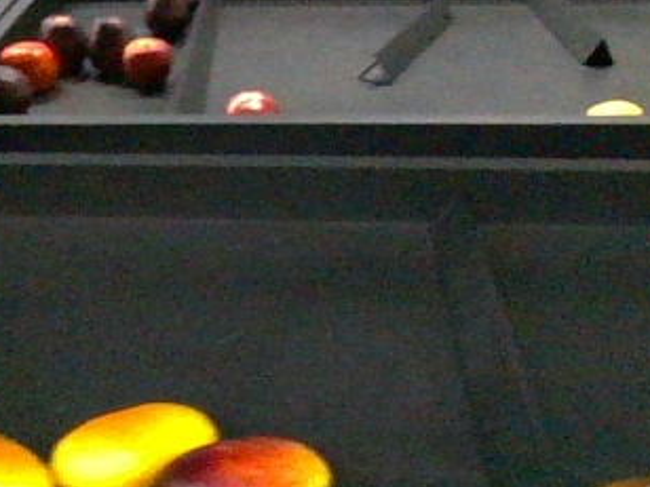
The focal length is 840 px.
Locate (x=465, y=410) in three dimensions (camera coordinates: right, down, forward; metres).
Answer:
(0.114, 0.138, 0.702)

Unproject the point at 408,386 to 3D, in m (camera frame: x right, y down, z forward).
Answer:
(0.070, 0.123, 0.725)

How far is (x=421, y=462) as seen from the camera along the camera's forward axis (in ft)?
2.122

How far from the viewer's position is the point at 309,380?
72.8 centimetres

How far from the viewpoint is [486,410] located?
0.674 m

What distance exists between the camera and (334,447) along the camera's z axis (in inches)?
25.95

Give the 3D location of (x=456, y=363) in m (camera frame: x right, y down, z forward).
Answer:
(0.115, 0.107, 0.752)

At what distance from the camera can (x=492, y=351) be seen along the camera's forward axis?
70.8 cm

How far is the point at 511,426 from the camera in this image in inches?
24.76

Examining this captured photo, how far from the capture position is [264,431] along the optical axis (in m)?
0.675

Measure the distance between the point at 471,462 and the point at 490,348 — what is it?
0.105 m

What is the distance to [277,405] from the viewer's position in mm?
701

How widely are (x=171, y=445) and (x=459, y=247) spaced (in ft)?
1.288

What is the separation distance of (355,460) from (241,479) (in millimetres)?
118

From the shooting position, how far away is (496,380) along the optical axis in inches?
26.70
